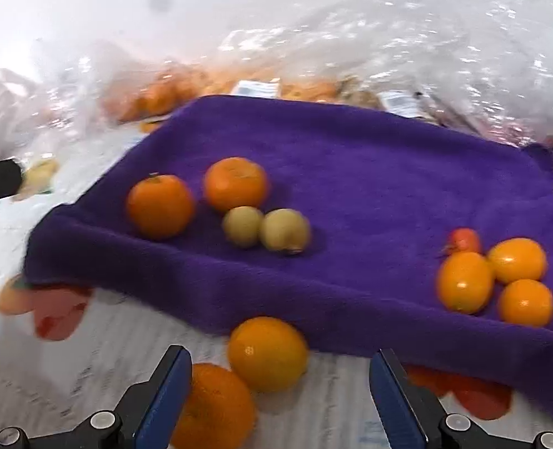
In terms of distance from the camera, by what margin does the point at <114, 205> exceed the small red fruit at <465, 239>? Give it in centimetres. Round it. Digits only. 3
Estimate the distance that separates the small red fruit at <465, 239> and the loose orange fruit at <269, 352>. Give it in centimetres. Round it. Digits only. 14
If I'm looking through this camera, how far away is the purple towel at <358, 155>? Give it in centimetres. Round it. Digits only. 30
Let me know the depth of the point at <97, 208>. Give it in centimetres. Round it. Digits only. 21
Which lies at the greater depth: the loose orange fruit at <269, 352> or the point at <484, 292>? point at <484, 292>
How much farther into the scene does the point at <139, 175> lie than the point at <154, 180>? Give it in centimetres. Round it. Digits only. 4
